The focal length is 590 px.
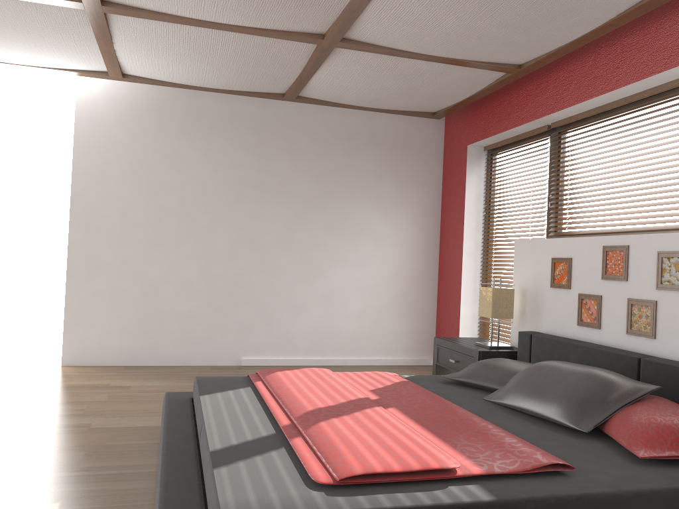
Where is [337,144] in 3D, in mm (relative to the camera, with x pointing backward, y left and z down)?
(-5575, 16, -1047)

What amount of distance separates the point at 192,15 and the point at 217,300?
2601mm

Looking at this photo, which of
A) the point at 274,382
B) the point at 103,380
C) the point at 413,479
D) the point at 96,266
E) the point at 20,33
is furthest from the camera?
the point at 96,266

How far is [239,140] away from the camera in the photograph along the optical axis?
532cm

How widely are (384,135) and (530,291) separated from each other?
2.29m

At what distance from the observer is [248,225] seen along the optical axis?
534cm

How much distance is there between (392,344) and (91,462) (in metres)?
3.45

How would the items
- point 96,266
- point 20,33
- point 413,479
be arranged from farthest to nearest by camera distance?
1. point 96,266
2. point 20,33
3. point 413,479

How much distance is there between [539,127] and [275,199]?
2352mm

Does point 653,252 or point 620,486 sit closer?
point 620,486

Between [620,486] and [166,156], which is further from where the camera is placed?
[166,156]

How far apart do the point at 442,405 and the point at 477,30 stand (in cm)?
209

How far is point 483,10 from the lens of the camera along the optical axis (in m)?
3.08

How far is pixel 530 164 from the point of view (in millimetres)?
4822

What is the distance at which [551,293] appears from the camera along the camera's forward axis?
393 cm

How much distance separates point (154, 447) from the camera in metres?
2.95

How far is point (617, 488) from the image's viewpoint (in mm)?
1817

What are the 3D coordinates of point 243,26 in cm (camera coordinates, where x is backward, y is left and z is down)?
(-355, 58, -137)

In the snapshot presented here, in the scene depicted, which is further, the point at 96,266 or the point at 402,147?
the point at 402,147

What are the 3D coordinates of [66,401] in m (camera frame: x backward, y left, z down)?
(-3.77, 1.75, 0.94)

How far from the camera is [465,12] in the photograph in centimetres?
311

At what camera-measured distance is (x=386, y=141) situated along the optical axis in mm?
5709

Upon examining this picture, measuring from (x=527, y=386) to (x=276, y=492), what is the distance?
1522 millimetres
